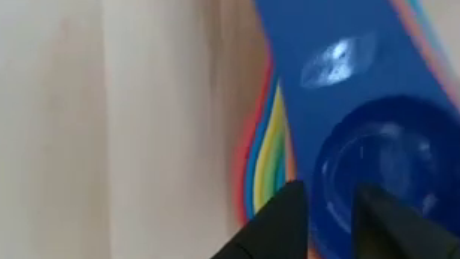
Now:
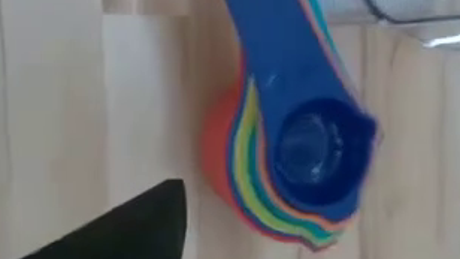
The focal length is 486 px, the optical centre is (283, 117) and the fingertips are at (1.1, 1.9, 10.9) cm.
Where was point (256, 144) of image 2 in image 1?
[284, 169]
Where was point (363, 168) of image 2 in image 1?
out of view
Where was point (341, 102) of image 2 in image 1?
[432, 104]
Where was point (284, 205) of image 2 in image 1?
out of view
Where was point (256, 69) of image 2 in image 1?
[282, 51]
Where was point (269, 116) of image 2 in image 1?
[303, 125]
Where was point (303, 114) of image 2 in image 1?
[368, 124]
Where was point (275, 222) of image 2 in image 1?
out of view
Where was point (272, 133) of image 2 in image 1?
[309, 153]
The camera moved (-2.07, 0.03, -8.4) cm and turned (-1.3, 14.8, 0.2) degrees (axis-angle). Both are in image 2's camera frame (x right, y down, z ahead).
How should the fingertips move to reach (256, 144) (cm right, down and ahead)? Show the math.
In image 1: (284, 169)
Lens distortion: small
With the camera's turn undone = (284, 169) rotated by (1.3, -14.8, -0.2) degrees = (156, 160)
Shift in x = 156 - 256 = -100 px
Pixels from centre = 156 - 283 = -127 px
Depth = (focal length * move right - pixels from centre * move ahead) / shift = (486 * (-2.07) - (-127) * (-8.4)) / (-100) = (-1006.02 - 1066.8) / (-100) = -2072.82 / (-100) = 20.7 cm
Right of the camera = (x - centre x) * depth / focal length = (256 - 283) * 20.7 / 486 = -1.1 cm
Down from the camera = (y - centre y) * depth / focal length = (144 - 117) * 20.7 / 486 = 1.1 cm
From the fingertips = (right, down, depth) - fingertips = (-1.1, 1.1, 20.7) - (1.1, 1.9, 10.9) = (-2.2, -0.8, 9.8) cm
Would closing now pinch that exact spot? no
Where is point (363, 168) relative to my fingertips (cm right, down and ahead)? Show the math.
In image 1: out of view, so can't triangulate
Estimated depth: about 22.9 cm
Right of the camera = (x - centre x) * depth / focal length = (363 - 283) * 22.9 / 486 = 3.8 cm
Down from the camera = (y - centre y) * depth / focal length = (168 - 117) * 22.9 / 486 = 2.4 cm
From the fingertips = (right, down, depth) - fingertips = (3.8, 2.4, 22.9) - (1.1, 1.9, 10.9) = (2.7, 0.5, 12.0) cm
Would closing now pinch that exact spot? no
